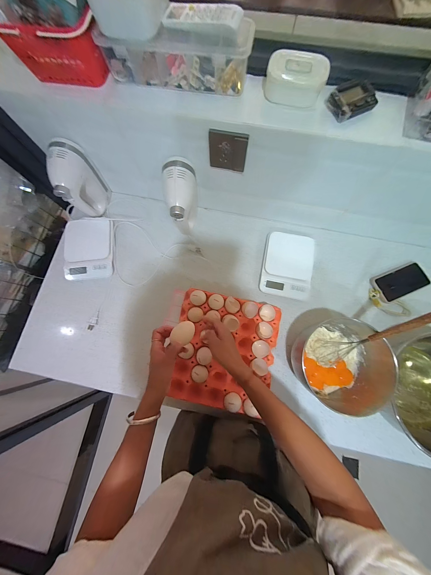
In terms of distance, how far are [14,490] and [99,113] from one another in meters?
2.309

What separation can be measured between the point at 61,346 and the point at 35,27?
0.691 metres

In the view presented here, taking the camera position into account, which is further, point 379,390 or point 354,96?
point 379,390

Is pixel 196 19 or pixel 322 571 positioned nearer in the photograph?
pixel 322 571

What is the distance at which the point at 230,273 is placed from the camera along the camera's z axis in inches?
25.11

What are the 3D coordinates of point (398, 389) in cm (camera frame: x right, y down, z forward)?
(50.5, 28.1, 54.5)

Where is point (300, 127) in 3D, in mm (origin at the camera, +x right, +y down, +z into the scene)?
(173, -326, 404)

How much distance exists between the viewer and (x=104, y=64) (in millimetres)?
386

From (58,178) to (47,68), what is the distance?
202 mm

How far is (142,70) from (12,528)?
8.390ft

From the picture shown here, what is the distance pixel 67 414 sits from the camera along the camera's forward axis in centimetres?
91.1

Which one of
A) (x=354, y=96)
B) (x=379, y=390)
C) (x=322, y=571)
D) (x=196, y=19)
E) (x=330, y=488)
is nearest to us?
(x=322, y=571)

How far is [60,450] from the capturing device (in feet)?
4.956

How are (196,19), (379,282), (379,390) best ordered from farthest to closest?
(379,282), (379,390), (196,19)

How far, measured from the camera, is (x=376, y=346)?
0.487 metres

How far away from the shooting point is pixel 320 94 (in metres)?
0.378

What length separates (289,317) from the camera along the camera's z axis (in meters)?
0.597

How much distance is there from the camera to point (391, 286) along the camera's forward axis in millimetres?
592

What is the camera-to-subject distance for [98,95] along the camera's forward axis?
434 millimetres

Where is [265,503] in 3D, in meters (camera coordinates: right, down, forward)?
(0.073, 0.315, 0.289)

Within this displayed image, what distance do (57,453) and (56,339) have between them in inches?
62.61

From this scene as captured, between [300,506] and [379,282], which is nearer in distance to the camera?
[300,506]

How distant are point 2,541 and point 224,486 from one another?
2.229m
